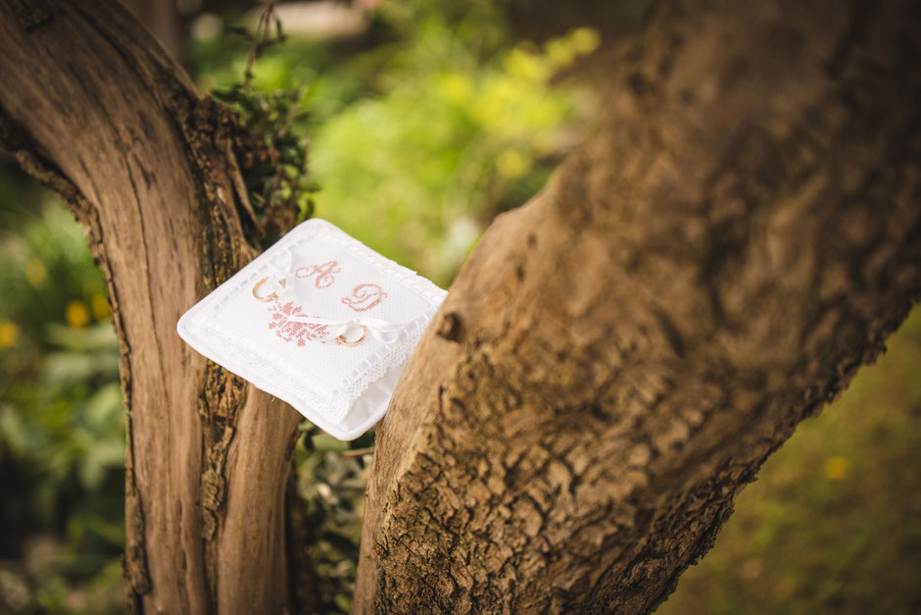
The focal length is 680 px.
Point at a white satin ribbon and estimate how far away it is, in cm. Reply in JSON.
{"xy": [355, 329], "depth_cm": 47.4}
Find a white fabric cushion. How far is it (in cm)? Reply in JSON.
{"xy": [315, 325], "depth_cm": 47.4}
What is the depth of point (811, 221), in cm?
29.7
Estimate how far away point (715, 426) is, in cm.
34.7
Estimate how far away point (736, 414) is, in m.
0.34
